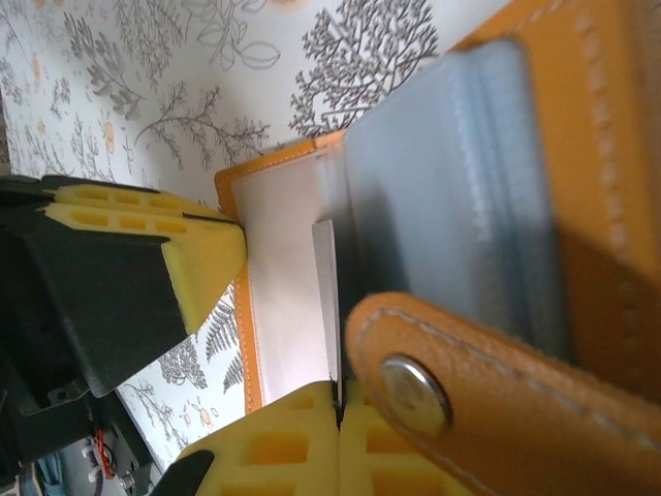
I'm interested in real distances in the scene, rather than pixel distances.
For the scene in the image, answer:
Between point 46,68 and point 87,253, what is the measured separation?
265 mm

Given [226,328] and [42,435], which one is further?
[42,435]

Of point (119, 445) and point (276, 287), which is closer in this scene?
point (276, 287)

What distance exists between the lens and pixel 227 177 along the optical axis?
0.524 ft

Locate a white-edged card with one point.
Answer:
(325, 300)

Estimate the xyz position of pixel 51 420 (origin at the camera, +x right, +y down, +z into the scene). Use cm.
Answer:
(-22.8, 13.9, 32.2)

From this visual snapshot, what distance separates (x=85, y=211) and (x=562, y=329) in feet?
0.432

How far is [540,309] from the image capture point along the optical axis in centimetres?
6.5

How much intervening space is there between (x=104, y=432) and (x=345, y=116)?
1.202 ft

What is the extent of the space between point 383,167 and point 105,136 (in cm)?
21.8

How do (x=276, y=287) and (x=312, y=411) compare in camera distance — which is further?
(x=276, y=287)

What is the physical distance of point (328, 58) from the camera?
4.59 inches

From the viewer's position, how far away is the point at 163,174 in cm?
20.0

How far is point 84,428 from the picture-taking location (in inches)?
13.47

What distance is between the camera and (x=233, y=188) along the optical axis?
159mm

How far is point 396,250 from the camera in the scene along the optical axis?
90 mm

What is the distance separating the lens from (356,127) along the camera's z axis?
10.0 centimetres

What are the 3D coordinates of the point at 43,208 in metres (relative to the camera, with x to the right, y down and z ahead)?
(-0.088, -0.012, 0.121)
